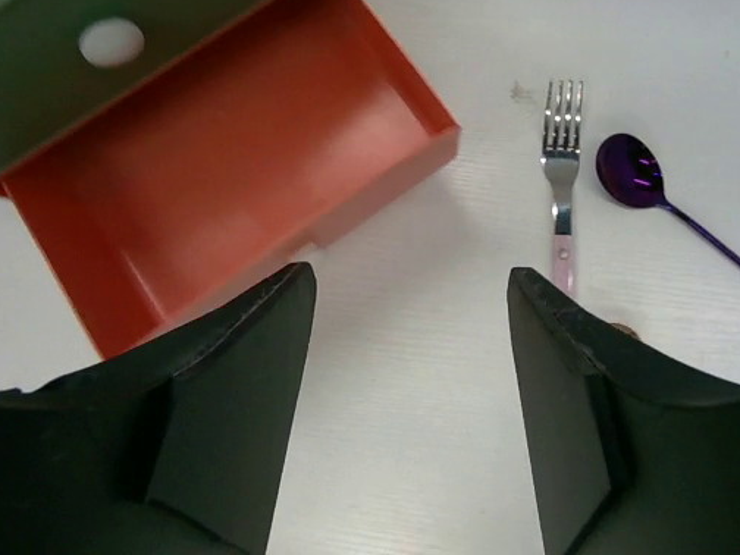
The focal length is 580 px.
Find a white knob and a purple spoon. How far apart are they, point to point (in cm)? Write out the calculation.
White knob: at (112, 41), depth ≈ 20.3 cm
Purple spoon: at (636, 173), depth ≈ 35.2 cm
Offset across the image ≈ 24.3 cm
Depth offset = 35.2 - 20.3 = 14.9 cm
Total distance = √(offset across the image² + depth offset²) = √(24.3² + 14.9²) = 28.5 cm
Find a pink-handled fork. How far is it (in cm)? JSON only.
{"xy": [561, 181], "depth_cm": 37.2}
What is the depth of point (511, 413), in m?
0.354
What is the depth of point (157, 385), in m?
0.072
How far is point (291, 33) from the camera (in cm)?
31.5
